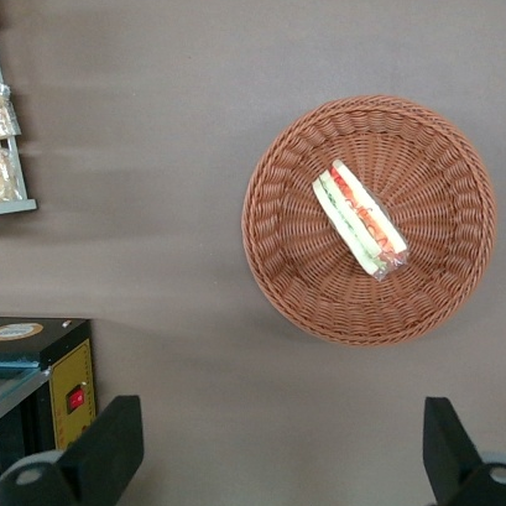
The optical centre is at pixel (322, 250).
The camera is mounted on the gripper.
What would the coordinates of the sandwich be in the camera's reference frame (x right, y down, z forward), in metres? (0.039, -0.030, 0.513)
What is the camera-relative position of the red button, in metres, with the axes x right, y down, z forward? (-0.306, 0.186, 0.593)
